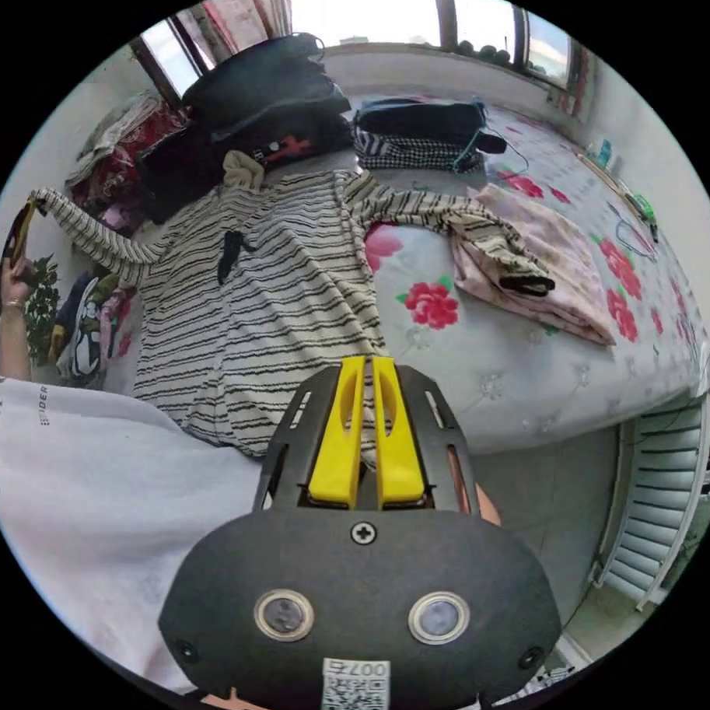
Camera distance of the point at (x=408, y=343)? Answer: 31.4 centimeters
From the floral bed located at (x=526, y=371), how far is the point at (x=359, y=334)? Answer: 26.9 centimeters
